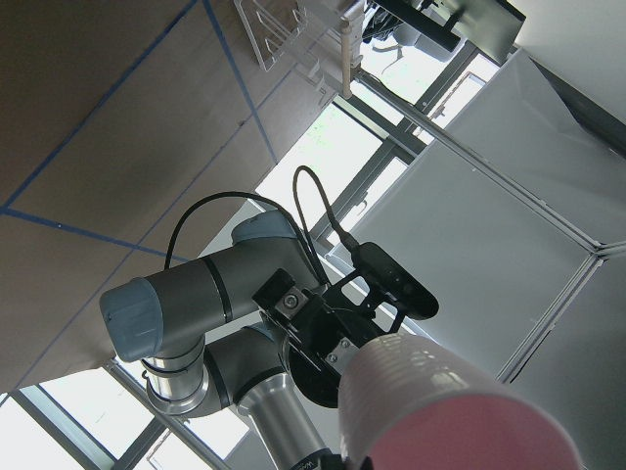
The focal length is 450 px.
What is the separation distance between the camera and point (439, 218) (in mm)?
2640

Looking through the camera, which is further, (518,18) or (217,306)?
(518,18)

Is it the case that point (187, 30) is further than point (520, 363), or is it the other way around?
point (520, 363)

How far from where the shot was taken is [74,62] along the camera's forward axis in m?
0.53

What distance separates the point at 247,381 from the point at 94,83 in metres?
0.45

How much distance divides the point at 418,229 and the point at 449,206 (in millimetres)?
229

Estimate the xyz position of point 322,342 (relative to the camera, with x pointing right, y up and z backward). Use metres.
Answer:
(0.006, -0.071, -0.308)

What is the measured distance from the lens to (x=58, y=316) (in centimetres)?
91.1

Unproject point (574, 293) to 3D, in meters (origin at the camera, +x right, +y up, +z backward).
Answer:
(0.753, -0.160, -1.309)

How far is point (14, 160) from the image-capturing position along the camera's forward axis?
21.76 inches

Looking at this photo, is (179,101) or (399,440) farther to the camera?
(179,101)

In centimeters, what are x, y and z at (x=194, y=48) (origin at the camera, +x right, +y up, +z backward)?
(-18.3, 28.9, -69.6)

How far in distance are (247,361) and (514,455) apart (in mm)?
531

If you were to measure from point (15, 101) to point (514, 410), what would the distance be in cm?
56.2

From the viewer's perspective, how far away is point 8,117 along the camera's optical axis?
50.5cm

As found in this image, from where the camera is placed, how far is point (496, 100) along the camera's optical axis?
2.84 metres

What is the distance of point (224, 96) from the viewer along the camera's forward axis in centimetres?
86.9

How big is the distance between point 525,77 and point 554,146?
46.1 centimetres

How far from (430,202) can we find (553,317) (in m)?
1.43

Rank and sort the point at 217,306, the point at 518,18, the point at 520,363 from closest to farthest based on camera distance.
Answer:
the point at 217,306 < the point at 518,18 < the point at 520,363

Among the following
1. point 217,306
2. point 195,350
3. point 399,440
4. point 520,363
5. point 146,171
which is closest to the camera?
point 399,440

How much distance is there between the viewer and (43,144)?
574 mm

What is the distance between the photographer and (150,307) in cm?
43.7
